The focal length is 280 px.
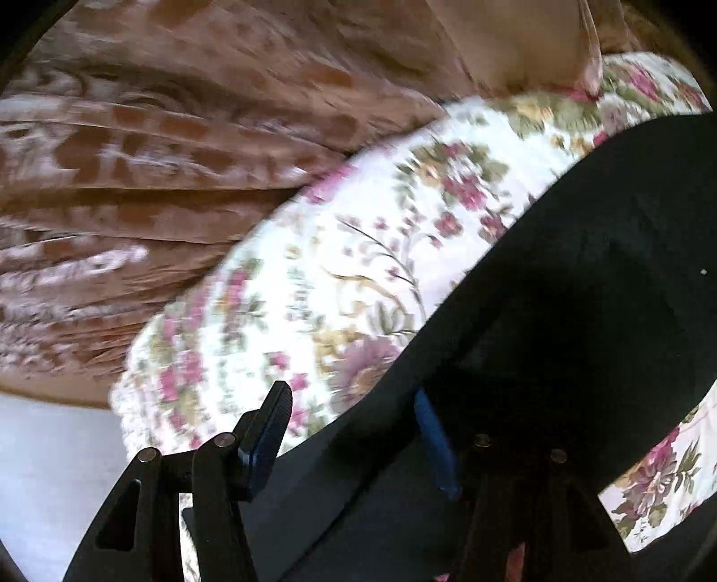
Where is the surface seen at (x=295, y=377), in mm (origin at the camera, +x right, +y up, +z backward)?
(-45, -50, -206)

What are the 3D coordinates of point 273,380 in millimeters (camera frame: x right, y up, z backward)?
(-67, -57, -220)

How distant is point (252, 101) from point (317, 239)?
0.130 metres

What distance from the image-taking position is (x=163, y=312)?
411 millimetres

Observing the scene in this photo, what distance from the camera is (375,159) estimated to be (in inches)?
8.03

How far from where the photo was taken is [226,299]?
0.286m

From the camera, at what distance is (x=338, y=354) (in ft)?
0.620

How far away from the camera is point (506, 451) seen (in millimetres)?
61

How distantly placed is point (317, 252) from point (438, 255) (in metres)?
0.100

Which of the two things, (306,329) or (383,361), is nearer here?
(383,361)

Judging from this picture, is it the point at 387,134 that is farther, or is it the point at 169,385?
the point at 169,385

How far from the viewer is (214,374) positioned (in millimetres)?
278

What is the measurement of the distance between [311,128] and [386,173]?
3.34 inches

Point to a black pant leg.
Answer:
(582, 291)

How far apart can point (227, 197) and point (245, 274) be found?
0.085 m

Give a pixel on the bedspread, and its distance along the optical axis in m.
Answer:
(313, 278), 0.215 m

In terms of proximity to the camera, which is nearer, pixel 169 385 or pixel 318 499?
pixel 318 499

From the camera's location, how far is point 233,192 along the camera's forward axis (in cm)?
24.5

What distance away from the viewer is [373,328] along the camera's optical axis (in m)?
0.177
